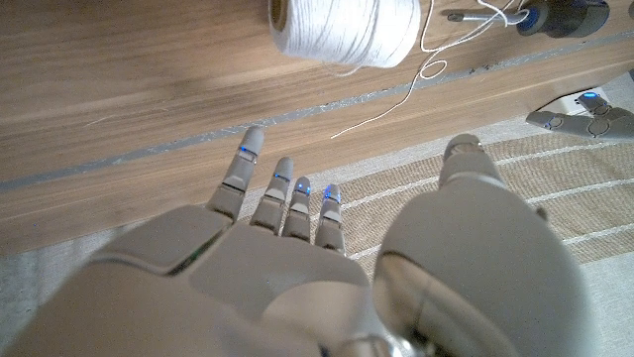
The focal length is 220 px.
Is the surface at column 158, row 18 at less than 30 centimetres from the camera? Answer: Yes
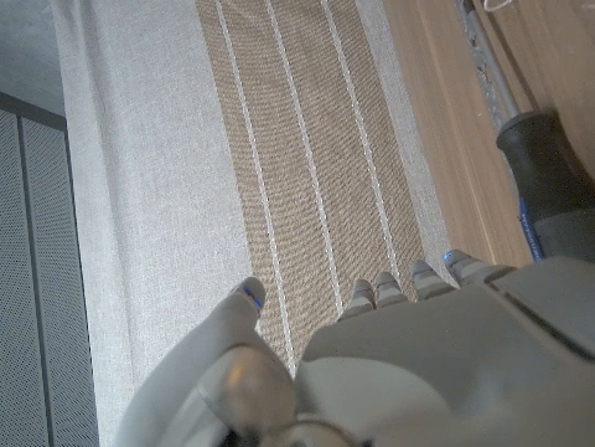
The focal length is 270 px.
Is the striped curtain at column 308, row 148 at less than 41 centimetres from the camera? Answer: No
